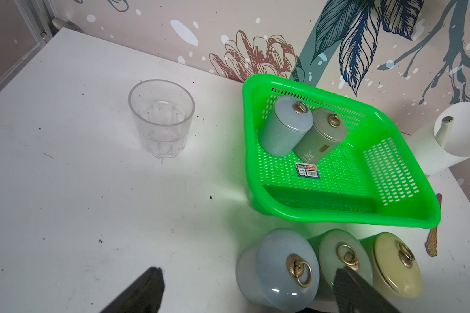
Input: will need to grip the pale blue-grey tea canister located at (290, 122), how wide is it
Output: 68 mm.
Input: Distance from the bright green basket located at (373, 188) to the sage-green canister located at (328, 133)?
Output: 197 mm.
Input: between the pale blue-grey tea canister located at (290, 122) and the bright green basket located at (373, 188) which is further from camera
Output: The bright green basket.
